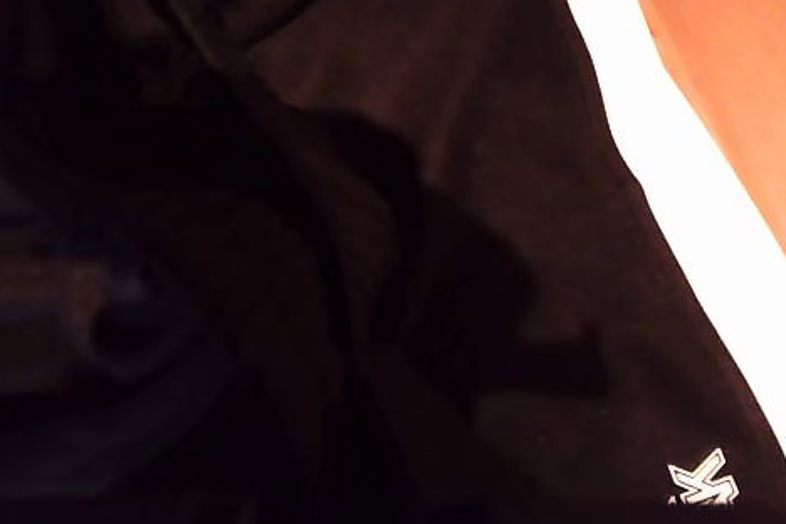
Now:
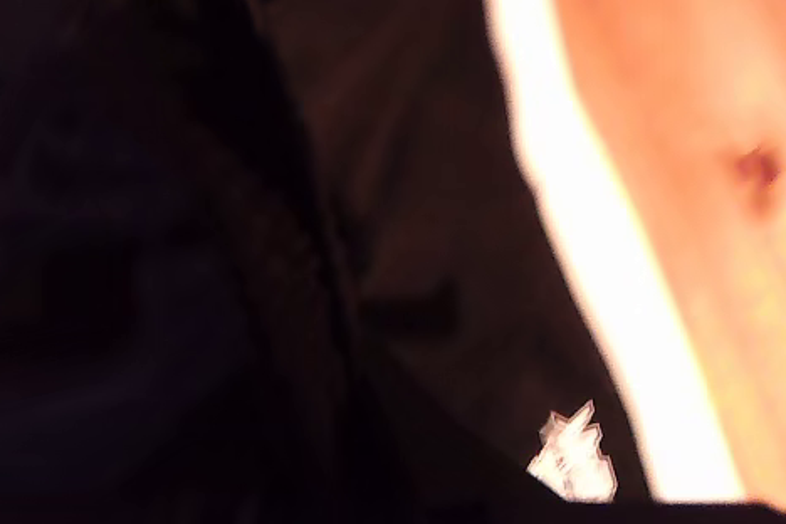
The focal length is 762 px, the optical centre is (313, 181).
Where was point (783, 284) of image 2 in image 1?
out of view
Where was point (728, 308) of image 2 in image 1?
out of view
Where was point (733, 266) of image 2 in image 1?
out of view
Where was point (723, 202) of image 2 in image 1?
out of view
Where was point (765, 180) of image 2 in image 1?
out of view
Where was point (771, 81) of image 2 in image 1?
out of view
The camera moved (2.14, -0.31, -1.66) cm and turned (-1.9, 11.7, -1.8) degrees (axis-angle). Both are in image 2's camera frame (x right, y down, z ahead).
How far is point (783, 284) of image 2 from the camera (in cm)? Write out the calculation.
In image 1: out of view, so can't triangulate
Depth by eye: about 33.6 cm
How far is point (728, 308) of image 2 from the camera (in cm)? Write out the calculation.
In image 1: out of view, so can't triangulate
Depth by eye: about 32.7 cm
